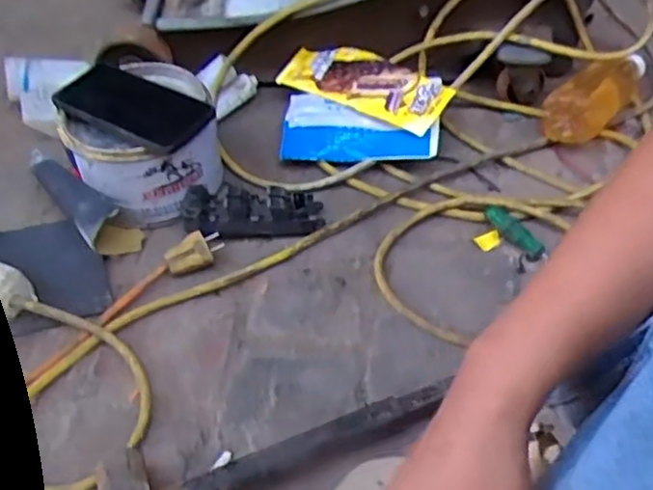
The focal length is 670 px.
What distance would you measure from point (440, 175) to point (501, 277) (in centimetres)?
13.7

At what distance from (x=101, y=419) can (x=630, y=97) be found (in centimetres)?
65.3

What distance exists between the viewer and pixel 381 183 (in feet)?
2.41

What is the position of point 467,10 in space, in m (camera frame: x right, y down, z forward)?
(0.160, -0.268, 0.765)

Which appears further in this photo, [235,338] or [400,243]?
[400,243]

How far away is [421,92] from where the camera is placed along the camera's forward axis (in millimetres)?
744

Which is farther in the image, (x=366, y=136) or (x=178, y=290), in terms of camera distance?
(x=366, y=136)

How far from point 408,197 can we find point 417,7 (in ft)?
0.78

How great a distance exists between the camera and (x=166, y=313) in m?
0.62

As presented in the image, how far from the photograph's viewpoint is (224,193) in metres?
0.69

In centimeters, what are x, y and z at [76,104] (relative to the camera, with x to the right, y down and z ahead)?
(-24.7, -13.9, 66.4)

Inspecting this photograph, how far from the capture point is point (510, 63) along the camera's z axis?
30.09 inches

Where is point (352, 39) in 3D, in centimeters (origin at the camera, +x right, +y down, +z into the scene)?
(3.1, -24.8, 80.9)

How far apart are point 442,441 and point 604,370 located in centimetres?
10.5

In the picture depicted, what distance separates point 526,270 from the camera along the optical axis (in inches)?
25.81

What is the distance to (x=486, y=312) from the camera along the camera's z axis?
0.62 metres

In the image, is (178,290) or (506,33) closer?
(178,290)

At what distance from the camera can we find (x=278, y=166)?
0.77 m

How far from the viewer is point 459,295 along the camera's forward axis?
0.63 meters

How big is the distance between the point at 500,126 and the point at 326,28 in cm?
23.6

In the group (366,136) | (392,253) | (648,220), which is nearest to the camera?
(648,220)

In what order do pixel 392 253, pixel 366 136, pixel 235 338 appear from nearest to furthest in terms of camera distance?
pixel 235 338 → pixel 392 253 → pixel 366 136

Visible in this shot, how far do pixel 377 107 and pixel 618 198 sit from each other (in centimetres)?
44.9
